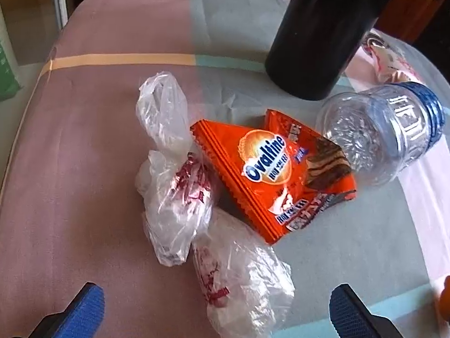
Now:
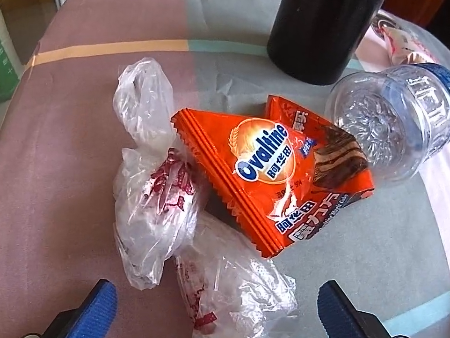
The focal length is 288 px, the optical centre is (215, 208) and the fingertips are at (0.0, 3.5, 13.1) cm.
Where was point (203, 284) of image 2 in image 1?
[216, 266]
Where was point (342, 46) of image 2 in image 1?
[333, 66]
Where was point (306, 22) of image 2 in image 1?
[302, 44]
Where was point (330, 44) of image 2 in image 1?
[322, 65]
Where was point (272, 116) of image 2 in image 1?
[270, 127]
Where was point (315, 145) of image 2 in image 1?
[307, 153]
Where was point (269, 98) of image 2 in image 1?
[268, 112]
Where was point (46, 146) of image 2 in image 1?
[68, 143]
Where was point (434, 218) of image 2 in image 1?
[411, 219]
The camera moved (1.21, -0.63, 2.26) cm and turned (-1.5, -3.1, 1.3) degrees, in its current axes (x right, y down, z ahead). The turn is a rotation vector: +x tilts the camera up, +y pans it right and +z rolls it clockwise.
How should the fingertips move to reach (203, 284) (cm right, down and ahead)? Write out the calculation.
In image 1: (216, 266)
Lens distortion: small
Without the rotation = (216, 266) rotated by (1.5, 3.1, -1.3) degrees = (233, 258)
Parallax in x = 233 - 203 = 30 px
Pixels from centre = 233 - 215 = 18 px
Depth = (focal length × move right - pixels from centre × move ahead) / parallax = (288 × 1.21 - 18 × 2.26) / 30 = (348.48 - 40.68) / 30 = 307.8 / 30 = 10.3 cm
Right of the camera = (x - centre x) × depth / focal length = (203 - 215) × 10.3 / 288 = -0.4 cm
Down from the camera = (y - centre y) × depth / focal length = (284 - 208) × 10.3 / 288 = 2.7 cm
From the fingertips = (right, down, depth) - fingertips = (-0.4, 2.7, 10.3) - (0.0, 3.5, 13.1) = (-0.4, -0.8, -2.8) cm
If I closed now, would that point be between the fingertips? maybe
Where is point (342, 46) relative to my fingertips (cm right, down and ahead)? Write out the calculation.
In image 1: (333, 66)
Lens distortion: too large to triangulate
Estimated depth ≈ 15.8 cm
Right of the camera ≈ 8.6 cm
Down from the camera ≈ -10.9 cm
From the fingertips = (right, down, depth) - fingertips = (8.6, -10.9, 15.8) - (0.0, 3.5, 13.1) = (8.6, -14.4, 2.7) cm
If I closed now, would that point be between the fingertips? no
